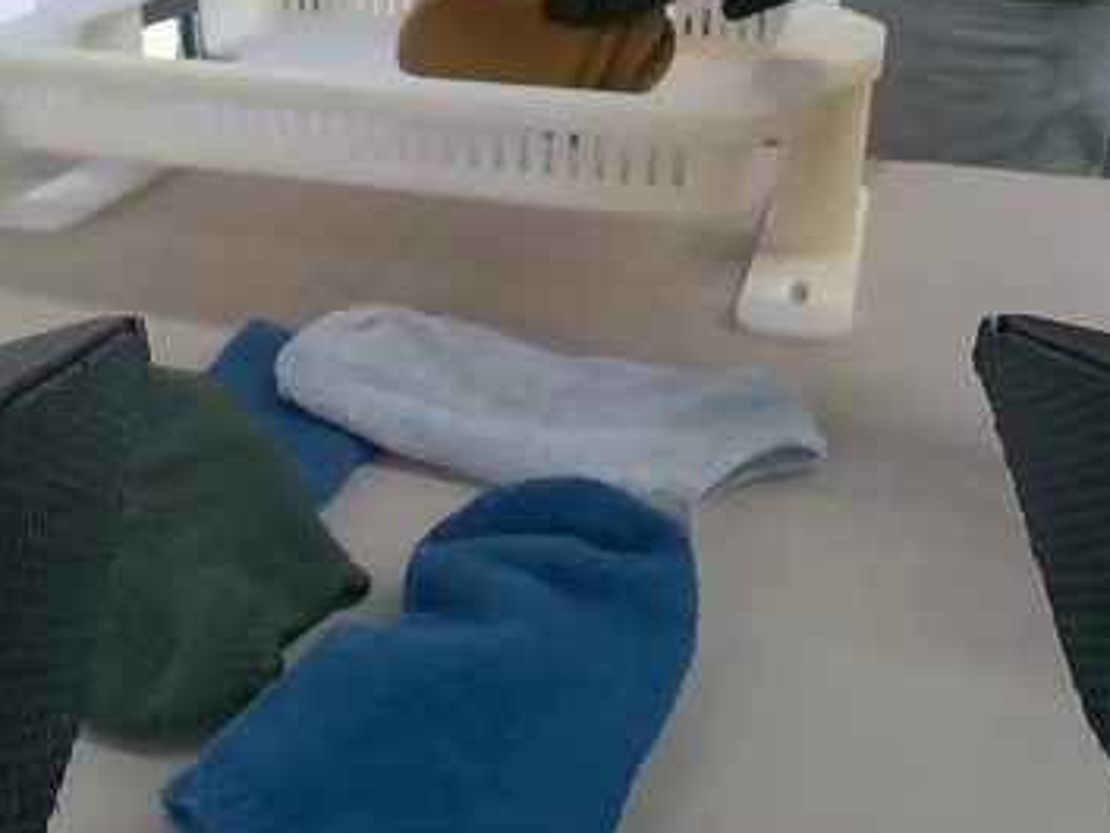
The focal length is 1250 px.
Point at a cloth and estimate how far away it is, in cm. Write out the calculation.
Pixel: (404, 812)
Edges: (268, 694), (618, 816)
Apparent span = sqrt((618 - 268)**2 + (816 - 694)**2) = 371 px
Actual span ~ 7.8 cm
Distance = focal length * actual span / apparent span = 1250 * 7.8 / 371 = 26.3 cm
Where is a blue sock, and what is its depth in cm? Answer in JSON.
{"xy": [319, 447], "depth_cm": 39.7}
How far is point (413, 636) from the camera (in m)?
0.284
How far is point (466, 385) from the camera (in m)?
0.417
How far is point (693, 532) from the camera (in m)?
0.356
